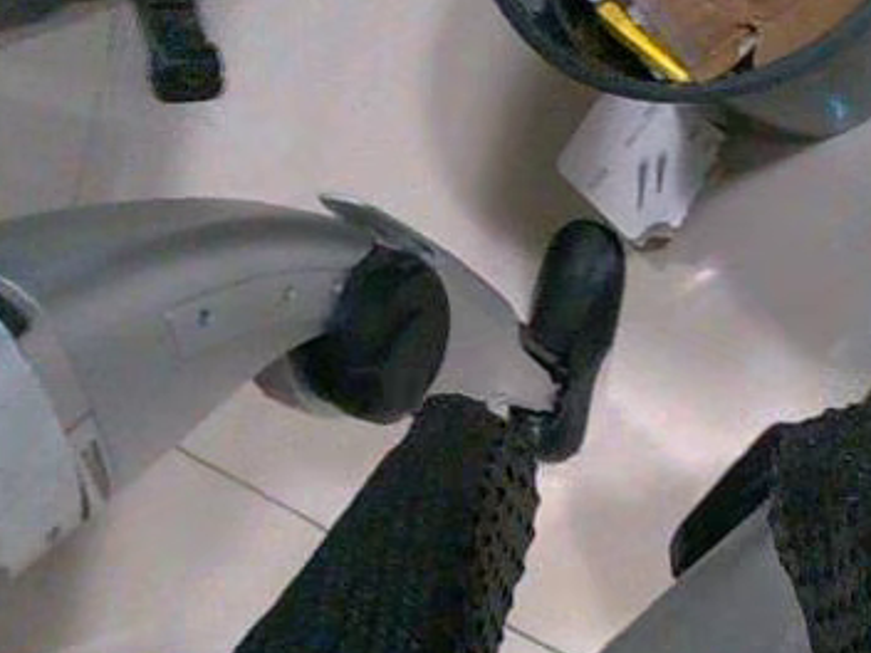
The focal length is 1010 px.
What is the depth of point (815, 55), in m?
0.471
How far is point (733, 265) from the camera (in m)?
0.685
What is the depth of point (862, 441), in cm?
9.0
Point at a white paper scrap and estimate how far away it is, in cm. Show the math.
Pixel: (637, 166)
Edge pixels: (583, 122), (696, 197)
Size in the image = sqrt((696 - 583)^2 + (197 - 122)^2) = 136 px
Real size: about 9.3 cm
Depth = focal length * real size / size in the image = 1010 * 9.3 / 136 = 69.1 cm
